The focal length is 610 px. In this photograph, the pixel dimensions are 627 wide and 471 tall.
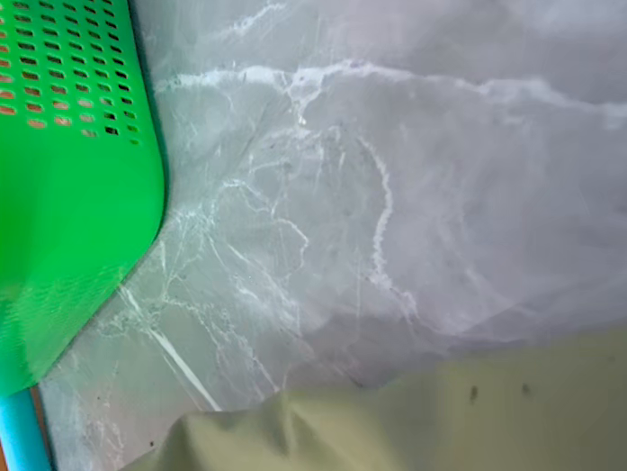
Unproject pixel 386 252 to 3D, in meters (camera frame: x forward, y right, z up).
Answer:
(0.178, 0.018, -0.004)

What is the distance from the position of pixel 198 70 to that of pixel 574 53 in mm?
162

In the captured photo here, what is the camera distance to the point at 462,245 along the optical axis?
0.522ft

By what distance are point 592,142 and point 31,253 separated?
19.3 cm

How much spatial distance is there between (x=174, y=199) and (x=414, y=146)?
0.14 m

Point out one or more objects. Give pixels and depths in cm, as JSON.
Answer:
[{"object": "green basket", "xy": [62, 119], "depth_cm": 23.8}]

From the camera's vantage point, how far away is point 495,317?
6.01 inches

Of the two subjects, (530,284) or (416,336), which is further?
(416,336)

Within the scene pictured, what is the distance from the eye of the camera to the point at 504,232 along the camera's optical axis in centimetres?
15.1

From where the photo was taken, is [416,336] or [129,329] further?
[129,329]

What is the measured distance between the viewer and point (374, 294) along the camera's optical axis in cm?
18.2

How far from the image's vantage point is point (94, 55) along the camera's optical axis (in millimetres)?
265

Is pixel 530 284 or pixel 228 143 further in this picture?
pixel 228 143

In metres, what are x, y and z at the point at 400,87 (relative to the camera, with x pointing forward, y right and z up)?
(0.173, 0.022, 0.038)

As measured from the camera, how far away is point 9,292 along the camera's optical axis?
0.774 ft

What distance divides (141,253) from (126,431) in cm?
10.7

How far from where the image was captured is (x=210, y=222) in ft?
0.83

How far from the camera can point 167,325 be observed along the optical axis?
287 mm
